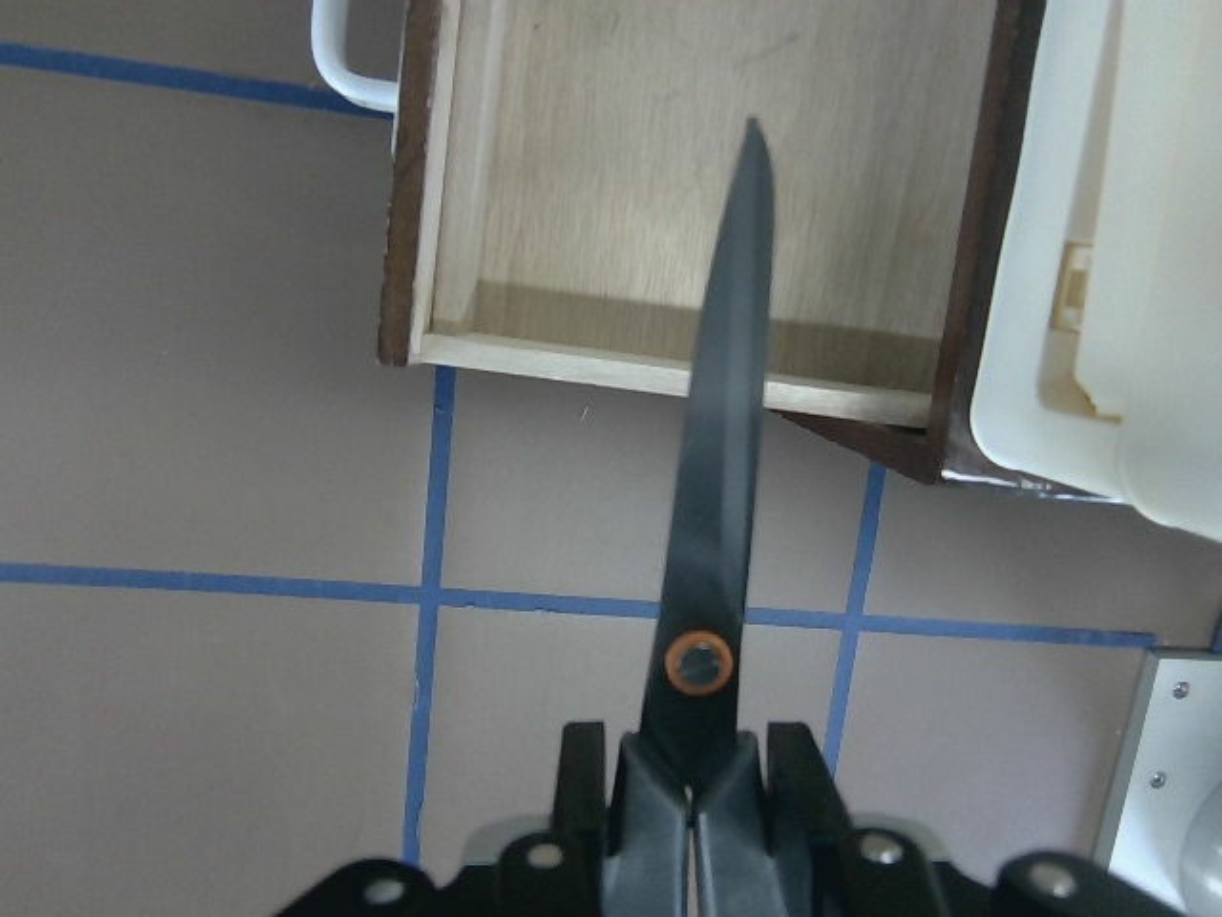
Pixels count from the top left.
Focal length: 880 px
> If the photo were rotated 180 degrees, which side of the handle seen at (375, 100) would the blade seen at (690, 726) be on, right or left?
left
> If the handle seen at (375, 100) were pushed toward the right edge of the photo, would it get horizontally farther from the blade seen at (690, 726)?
no
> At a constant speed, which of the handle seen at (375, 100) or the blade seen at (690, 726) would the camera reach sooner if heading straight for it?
the blade
